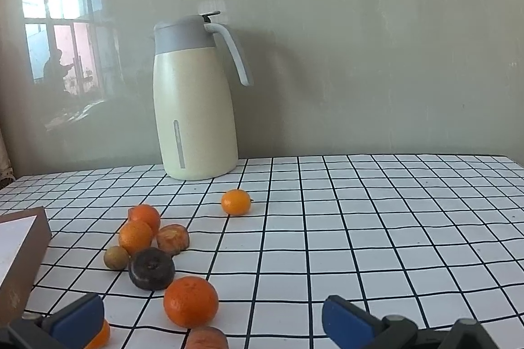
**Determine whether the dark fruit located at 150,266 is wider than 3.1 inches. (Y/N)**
N.

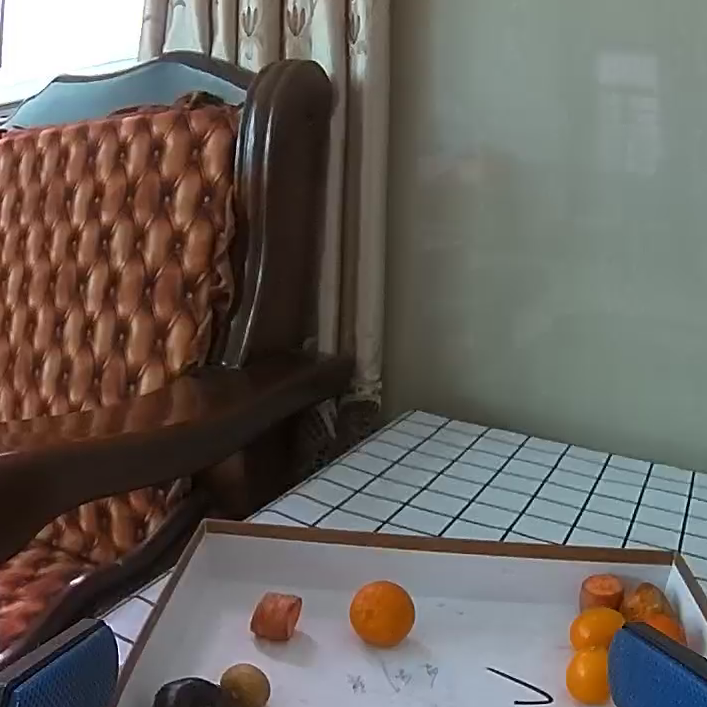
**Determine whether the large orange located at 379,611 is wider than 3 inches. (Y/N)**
N.

